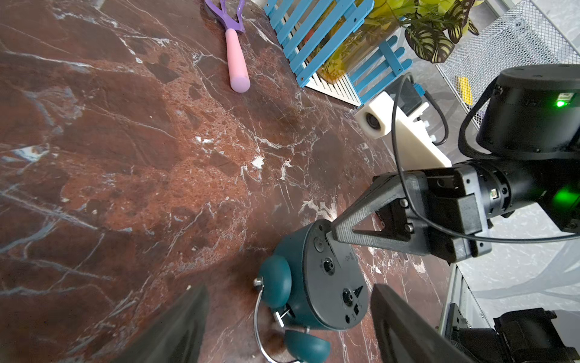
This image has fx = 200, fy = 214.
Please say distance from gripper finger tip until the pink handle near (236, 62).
10.7 in.
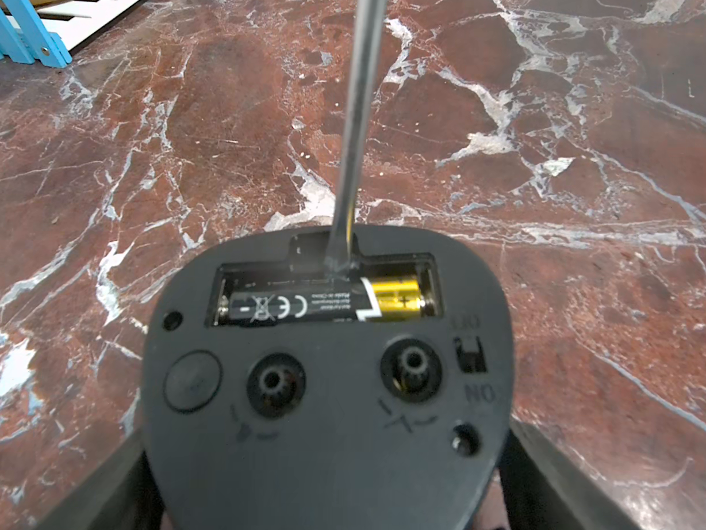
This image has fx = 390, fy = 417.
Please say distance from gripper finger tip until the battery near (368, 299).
1.5 in.
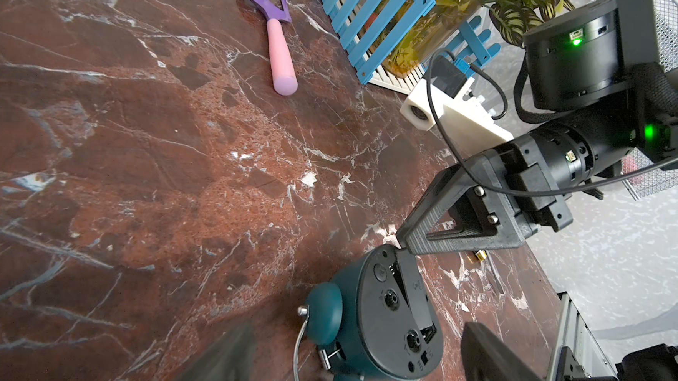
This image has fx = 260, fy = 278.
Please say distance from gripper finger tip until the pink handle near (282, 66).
10.4 in.
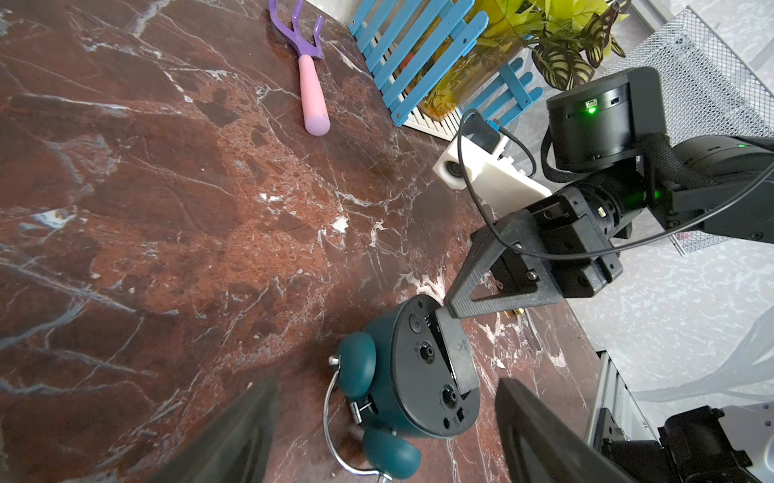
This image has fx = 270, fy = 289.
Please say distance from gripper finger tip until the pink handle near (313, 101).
10.6 in.
